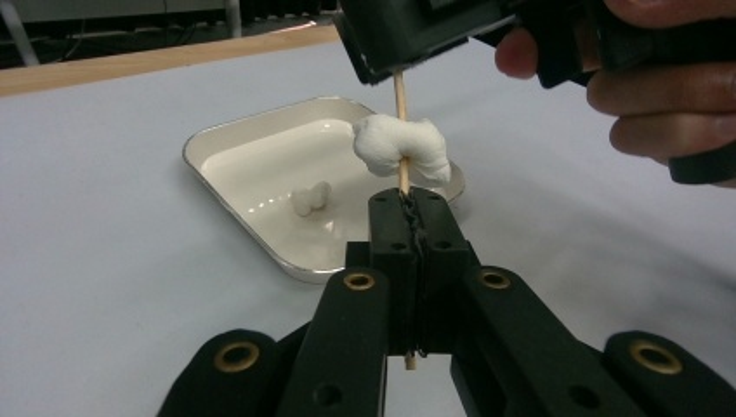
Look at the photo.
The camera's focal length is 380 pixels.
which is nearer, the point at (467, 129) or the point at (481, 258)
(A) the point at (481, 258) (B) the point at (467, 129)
A
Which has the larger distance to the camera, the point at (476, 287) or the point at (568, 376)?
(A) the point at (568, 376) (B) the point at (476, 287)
B
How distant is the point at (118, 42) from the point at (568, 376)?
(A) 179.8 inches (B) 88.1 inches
B
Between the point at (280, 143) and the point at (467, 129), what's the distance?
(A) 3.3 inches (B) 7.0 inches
B
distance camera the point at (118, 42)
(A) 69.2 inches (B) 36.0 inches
A
